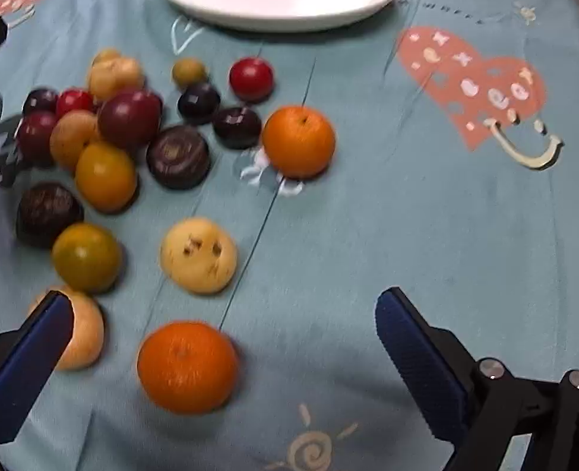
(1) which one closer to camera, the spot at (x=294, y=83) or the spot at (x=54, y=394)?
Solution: the spot at (x=54, y=394)
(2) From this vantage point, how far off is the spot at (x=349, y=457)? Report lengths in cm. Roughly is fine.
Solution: about 16 cm
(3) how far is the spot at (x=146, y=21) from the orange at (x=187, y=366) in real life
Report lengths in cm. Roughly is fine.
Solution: about 31 cm
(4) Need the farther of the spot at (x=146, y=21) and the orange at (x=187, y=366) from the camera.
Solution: the spot at (x=146, y=21)
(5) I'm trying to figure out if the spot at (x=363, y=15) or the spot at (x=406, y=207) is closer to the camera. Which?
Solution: the spot at (x=406, y=207)
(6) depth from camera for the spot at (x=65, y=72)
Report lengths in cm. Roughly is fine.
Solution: about 26 cm
